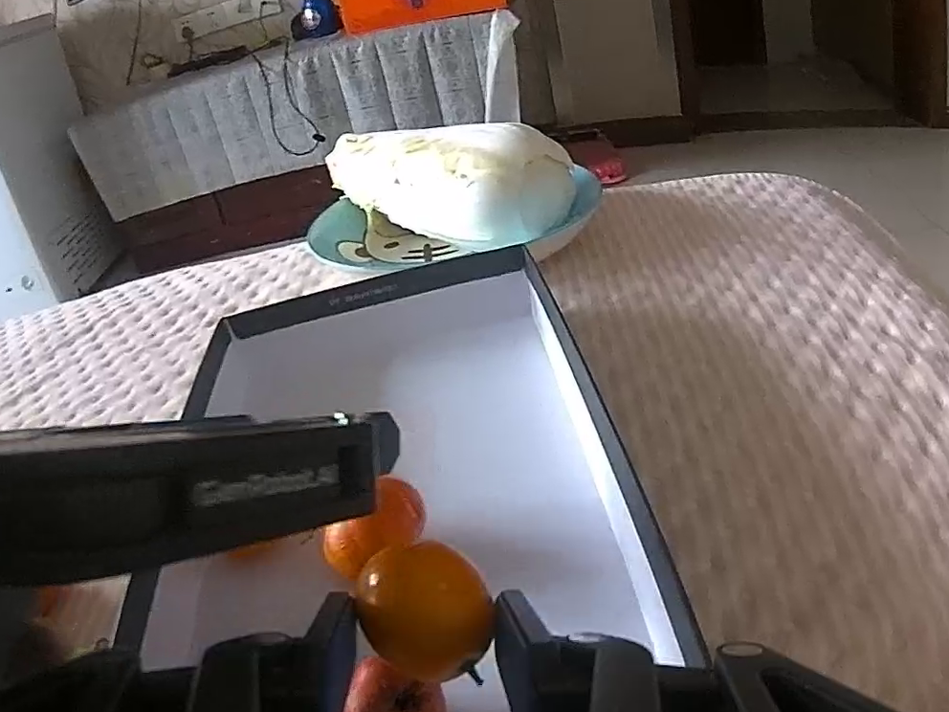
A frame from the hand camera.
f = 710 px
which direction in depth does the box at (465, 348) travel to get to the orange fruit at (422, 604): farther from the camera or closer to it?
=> closer
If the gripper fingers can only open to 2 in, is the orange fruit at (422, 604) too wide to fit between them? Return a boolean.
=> false
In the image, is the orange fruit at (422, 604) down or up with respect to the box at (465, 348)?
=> down
